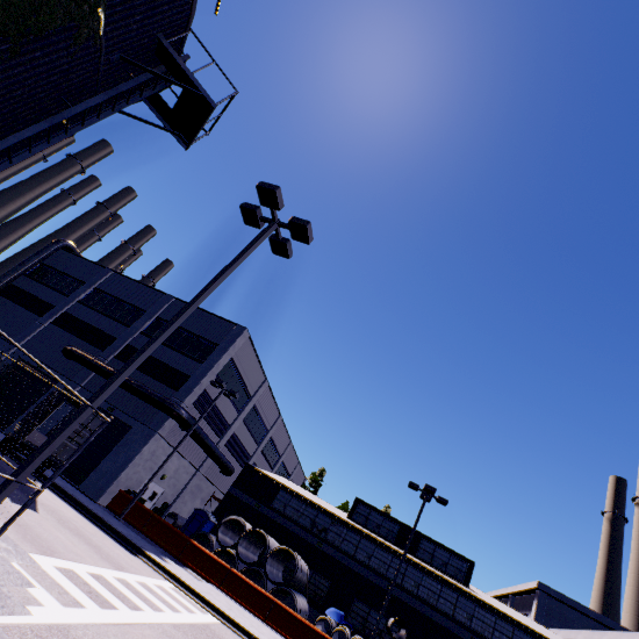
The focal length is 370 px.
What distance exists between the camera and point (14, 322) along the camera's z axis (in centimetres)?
3367

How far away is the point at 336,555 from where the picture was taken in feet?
90.5

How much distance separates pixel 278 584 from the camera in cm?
2100

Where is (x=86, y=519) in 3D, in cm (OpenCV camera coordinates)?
(-1066, 929, 1723)

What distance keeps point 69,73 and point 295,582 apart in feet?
84.8

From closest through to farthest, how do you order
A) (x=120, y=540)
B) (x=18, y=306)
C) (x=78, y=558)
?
(x=78, y=558)
(x=120, y=540)
(x=18, y=306)

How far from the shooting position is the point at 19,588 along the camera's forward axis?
287 inches

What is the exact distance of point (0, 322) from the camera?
3383 cm

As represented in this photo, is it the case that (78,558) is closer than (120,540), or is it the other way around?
(78,558)

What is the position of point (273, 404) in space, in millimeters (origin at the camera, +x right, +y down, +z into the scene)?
(-4901, 9477, 40447)

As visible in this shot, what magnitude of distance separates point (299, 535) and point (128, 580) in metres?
19.2

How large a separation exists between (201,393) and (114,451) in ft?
21.7

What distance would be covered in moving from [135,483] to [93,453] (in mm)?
3416

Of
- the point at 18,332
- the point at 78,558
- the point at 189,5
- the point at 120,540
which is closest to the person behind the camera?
the point at 189,5

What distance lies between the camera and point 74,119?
1085 cm

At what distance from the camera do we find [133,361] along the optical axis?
8.42 meters

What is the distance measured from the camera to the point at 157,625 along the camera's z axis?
9.90m

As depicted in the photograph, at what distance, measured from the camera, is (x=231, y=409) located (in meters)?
33.1

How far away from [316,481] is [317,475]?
1099mm

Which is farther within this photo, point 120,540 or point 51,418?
point 51,418

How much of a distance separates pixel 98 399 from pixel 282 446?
41.9 meters

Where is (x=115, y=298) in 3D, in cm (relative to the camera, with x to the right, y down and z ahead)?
(-1820, -177, 3455)
